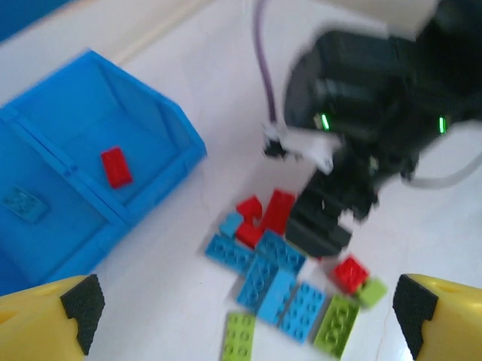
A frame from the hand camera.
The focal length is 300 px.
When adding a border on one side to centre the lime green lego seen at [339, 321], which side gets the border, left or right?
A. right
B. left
A. right
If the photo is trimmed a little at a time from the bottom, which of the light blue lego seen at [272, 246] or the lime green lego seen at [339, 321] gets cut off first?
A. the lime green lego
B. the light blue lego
A. the lime green lego
